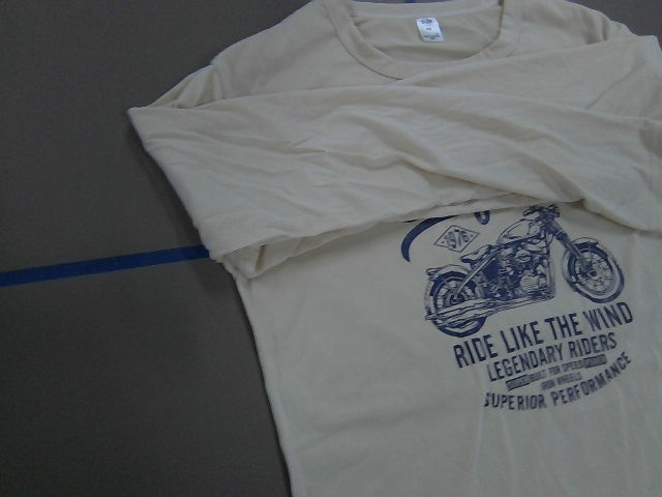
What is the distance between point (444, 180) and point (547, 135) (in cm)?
10.9

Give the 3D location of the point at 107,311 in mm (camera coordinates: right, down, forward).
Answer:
(-151, 40, 323)

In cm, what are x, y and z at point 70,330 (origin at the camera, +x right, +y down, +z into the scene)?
(-17.2, 5.2, 31.6)

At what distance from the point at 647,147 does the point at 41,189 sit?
50.5cm

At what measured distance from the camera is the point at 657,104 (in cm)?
45.4

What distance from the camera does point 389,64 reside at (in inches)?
16.37

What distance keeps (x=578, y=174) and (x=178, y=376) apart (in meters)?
0.361

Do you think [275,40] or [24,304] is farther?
[275,40]

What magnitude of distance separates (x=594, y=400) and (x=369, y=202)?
224 millimetres

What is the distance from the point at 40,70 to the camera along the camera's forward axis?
36.2 centimetres

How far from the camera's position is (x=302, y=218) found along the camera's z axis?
0.361 m

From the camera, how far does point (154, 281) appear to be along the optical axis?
0.334m

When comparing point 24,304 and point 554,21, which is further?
point 554,21

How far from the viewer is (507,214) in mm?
393

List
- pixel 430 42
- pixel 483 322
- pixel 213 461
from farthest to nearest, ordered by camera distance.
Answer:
pixel 430 42 → pixel 483 322 → pixel 213 461

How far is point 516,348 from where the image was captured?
356 millimetres

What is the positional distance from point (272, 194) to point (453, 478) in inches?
9.40

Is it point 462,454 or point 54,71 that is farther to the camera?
point 54,71

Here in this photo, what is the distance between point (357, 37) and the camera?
41.6 centimetres

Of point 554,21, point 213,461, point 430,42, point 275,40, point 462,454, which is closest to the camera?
point 213,461

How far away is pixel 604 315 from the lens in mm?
380

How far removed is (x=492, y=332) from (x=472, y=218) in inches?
3.60

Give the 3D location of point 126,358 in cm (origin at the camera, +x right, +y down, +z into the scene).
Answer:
(-13.5, 7.1, 31.7)
